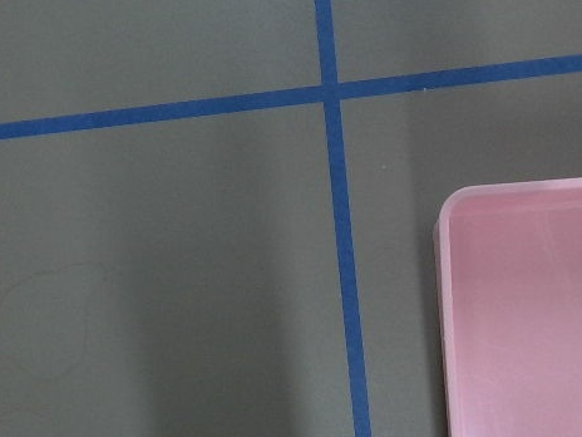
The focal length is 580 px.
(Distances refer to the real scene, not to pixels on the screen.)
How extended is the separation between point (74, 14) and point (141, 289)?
7.03 inches

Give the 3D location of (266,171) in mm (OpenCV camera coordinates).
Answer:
(-15, -29, 361)

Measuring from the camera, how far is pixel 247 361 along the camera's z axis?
0.361 m

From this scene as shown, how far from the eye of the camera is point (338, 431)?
354 mm

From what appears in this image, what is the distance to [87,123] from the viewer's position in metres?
0.375

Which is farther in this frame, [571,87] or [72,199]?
[72,199]

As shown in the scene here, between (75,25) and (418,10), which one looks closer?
(418,10)

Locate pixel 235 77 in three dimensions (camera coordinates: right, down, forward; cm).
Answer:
(-3.4, -8.7, 36.4)

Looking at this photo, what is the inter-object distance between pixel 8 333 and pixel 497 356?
0.309 metres

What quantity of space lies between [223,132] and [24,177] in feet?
0.435

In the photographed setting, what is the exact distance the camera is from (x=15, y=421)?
380 millimetres

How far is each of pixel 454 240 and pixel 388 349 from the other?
7.8 centimetres

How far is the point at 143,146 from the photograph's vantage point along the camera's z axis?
37.1cm

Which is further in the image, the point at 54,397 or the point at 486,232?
the point at 54,397

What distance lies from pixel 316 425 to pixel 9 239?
0.229 meters

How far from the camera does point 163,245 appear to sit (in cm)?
36.9

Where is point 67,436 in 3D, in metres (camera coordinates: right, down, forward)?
(-0.144, 0.141, 0.375)

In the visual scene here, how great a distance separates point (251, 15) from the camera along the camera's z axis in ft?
1.192

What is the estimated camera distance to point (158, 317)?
369mm

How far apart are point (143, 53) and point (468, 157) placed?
211 mm

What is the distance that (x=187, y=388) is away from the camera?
1.200 ft
